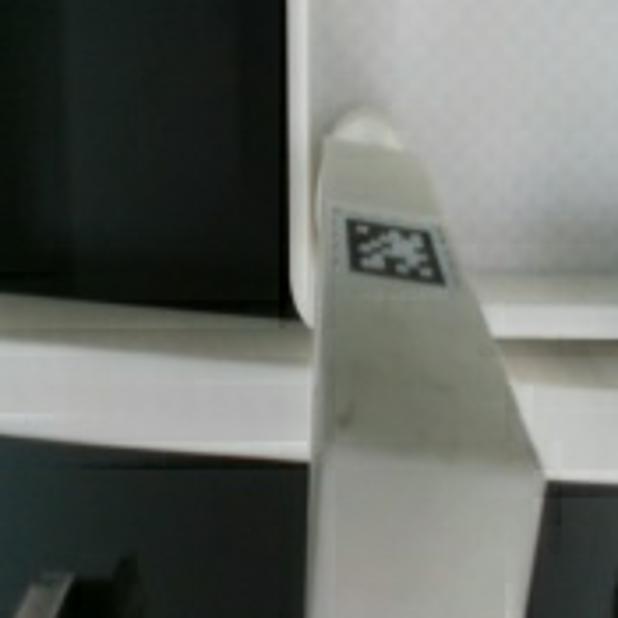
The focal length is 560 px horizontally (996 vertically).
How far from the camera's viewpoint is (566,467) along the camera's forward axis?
0.20 m

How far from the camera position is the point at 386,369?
3.60 inches

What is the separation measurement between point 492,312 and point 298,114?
0.08 metres

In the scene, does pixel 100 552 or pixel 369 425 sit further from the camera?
pixel 100 552

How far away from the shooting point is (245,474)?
24.0cm

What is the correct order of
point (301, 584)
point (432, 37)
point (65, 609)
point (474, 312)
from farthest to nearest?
point (301, 584), point (432, 37), point (474, 312), point (65, 609)

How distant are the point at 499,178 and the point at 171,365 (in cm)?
12.9

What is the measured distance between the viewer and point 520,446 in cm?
8.0

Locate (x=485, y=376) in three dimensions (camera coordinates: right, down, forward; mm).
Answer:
(30, 6, 92)

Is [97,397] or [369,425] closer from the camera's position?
[369,425]

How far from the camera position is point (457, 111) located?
0.684ft

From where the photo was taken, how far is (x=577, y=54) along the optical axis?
0.20m

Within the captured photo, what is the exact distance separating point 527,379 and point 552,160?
50mm

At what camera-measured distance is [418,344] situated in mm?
98

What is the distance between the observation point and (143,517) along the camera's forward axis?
0.25m

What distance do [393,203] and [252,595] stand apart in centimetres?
14.0

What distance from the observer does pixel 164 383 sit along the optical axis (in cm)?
20.3

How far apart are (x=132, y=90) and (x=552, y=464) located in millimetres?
175

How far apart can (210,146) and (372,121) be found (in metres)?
0.06

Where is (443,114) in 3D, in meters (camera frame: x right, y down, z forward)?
(0.051, -0.041, 0.209)

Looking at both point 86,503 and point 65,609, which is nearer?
point 65,609

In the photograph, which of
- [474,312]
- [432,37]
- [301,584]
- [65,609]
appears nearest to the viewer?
[65,609]

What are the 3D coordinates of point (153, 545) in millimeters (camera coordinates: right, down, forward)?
(-68, 58, 248)
